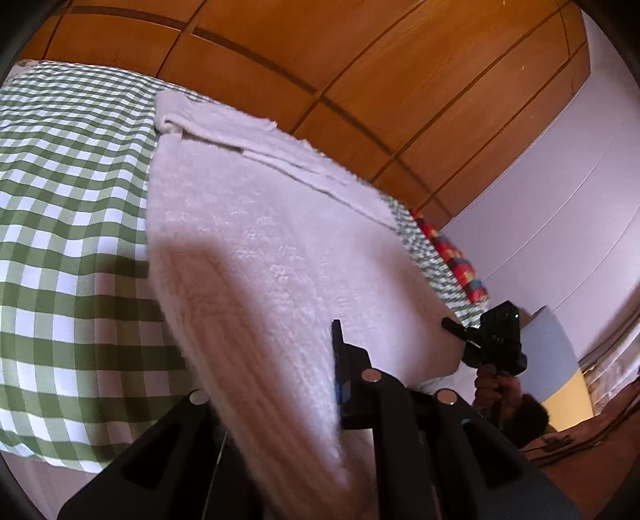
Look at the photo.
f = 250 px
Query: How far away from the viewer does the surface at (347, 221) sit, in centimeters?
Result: 35.6 centimeters
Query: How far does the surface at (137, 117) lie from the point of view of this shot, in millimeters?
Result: 210 millimeters
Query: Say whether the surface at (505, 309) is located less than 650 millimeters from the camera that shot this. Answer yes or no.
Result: yes
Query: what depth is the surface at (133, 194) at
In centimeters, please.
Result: 15.3 centimeters
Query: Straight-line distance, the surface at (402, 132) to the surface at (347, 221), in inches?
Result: 22.6 inches
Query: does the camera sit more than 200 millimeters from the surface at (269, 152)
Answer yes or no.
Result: yes
